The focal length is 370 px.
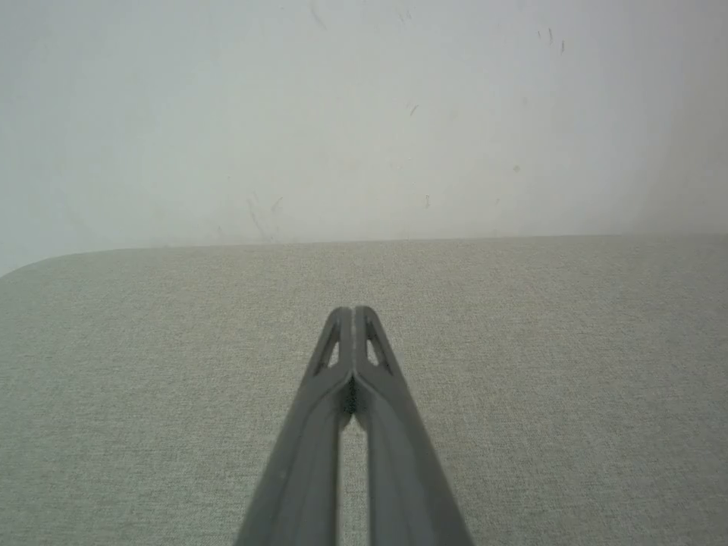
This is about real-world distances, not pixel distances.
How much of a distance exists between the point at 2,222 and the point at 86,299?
1.289ft

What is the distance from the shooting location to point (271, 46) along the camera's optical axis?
441 millimetres

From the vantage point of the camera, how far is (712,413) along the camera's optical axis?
21.8 cm

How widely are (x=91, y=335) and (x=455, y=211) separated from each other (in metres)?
0.47

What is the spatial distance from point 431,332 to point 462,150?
1.086 feet

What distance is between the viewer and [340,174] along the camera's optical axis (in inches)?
21.07

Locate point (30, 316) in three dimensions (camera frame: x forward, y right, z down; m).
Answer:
(0.332, -0.301, 0.040)

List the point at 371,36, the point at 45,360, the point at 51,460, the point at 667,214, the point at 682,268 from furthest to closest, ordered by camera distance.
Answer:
1. the point at 667,214
2. the point at 371,36
3. the point at 682,268
4. the point at 45,360
5. the point at 51,460

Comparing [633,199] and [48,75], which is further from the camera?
[633,199]

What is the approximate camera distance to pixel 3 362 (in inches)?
11.07

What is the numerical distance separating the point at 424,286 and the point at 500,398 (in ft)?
0.42

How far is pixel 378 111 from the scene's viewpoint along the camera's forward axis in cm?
48.6

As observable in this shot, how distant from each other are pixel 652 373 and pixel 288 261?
31.8 centimetres

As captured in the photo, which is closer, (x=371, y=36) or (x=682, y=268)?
(x=682, y=268)

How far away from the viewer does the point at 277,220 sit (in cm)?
57.5

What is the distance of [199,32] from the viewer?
1.414ft

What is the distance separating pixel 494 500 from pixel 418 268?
0.22 m

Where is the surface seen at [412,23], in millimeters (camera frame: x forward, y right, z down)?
(429, 56, -292)

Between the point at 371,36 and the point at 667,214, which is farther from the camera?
the point at 667,214

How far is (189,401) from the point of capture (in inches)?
9.38

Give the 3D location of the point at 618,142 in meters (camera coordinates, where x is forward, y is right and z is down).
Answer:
(0.512, 0.354, -0.182)

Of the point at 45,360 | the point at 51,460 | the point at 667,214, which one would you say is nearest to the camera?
the point at 51,460

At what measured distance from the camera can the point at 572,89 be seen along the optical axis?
471mm
